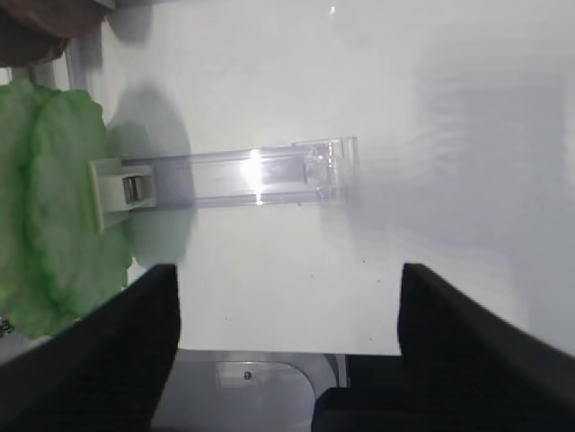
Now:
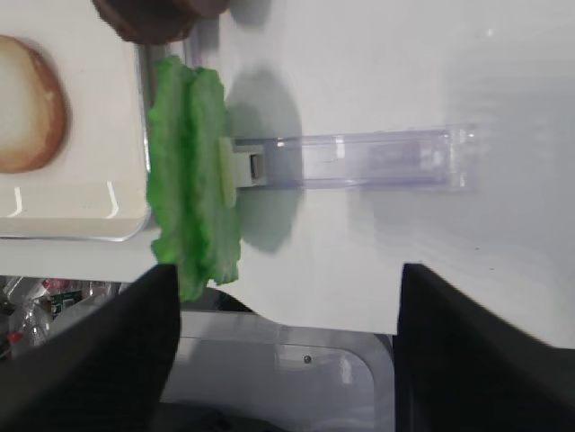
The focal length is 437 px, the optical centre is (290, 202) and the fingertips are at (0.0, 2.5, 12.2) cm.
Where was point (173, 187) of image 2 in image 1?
[7, 221]
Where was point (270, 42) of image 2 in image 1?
[154, 59]
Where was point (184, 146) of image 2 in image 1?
[22, 176]
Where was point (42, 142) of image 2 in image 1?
out of view
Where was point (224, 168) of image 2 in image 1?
[93, 193]
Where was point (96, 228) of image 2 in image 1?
out of view
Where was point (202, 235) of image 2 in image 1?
[44, 269]
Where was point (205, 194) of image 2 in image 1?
[48, 226]
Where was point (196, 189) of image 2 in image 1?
[33, 221]
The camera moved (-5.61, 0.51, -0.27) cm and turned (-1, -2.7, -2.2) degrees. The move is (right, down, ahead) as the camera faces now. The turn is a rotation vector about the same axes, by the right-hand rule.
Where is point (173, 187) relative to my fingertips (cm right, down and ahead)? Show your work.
Same point in image 1: (7, 221)
Lens distortion: small
With the camera's turn undone = (7, 221) rotated by (1, 2.7, 2.2) degrees = (35, 203)
Parallax in x = 35 - 173 = -138 px
Pixels from centre = 35 - 290 = -255 px
Depth = (focal length · move right - pixels from centre · move ahead) / parallax = (437 · (-5.61) - (-255) · (-0.27)) / (-138) = (-2451.57 - 68.85) / (-138) = -2520.42 / (-138) = 18.3 cm
Right of the camera = (x - centre x) · depth / focal length = (173 - 290) · 18.3 / 437 = -4.9 cm
Down from the camera = (y - centre y) · depth / focal length = (187 - 202) · 18.3 / 437 = -0.6 cm
From the fingertips = (right, down, depth) - fingertips = (-4.9, -0.6, 18.3) - (0.0, 2.5, 12.2) = (-4.9, -3.1, 6.1) cm
Would the fingertips close on that exact spot? no
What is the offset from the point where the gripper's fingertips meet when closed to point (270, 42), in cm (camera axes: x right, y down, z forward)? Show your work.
Same point in image 1: (154, 59)
Lens distortion: small
With the camera's turn undone = (154, 59) rotated by (1, 2.7, 2.2) degrees = (181, 48)
Parallax in x = 181 - 270 = -89 px
Pixels from centre = 181 - 290 = -109 px
Depth = (focal length · move right - pixels from centre · move ahead) / parallax = (437 · (-5.61) - (-109) · (-0.27)) / (-89) = (-2451.57 - 29.43) / (-89) = -2481 / (-89) = 27.9 cm
Right of the camera = (x - centre x) · depth / focal length = (270 - 290) · 27.9 / 437 = -1.3 cm
Down from the camera = (y - centre y) · depth / focal length = (42 - 202) · 27.9 / 437 = -10.2 cm
From the fingertips = (right, down, depth) - fingertips = (-1.3, -10.2, 27.9) - (0.0, 2.5, 12.2) = (-1.3, -12.7, 15.7) cm
Would the fingertips close on that exact spot? no
